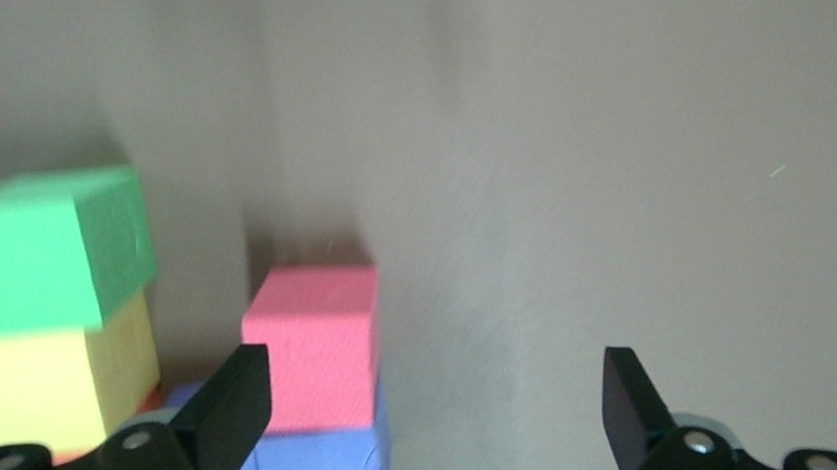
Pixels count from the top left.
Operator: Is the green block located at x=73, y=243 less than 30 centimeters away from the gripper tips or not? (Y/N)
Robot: Y
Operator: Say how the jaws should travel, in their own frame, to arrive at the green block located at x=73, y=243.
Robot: 16.2 centimeters to the left, then 2.2 centimeters up, then 8.0 centimeters forward
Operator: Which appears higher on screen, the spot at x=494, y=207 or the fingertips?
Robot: the spot at x=494, y=207
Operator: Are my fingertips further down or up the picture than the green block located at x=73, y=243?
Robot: down
